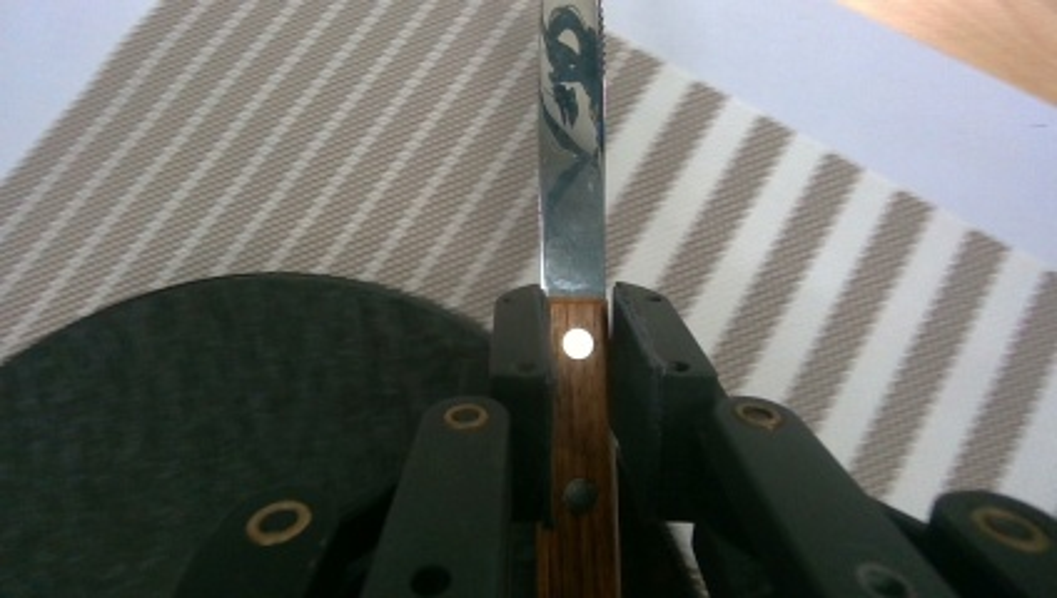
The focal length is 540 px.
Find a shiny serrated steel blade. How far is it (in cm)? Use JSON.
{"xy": [569, 193], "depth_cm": 10.2}
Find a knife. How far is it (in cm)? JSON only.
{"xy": [577, 541], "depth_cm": 8.3}
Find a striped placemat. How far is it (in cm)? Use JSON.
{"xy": [295, 135], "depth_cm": 16.7}
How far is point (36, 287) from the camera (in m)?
0.158
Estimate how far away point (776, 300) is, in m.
0.152
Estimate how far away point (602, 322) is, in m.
0.095
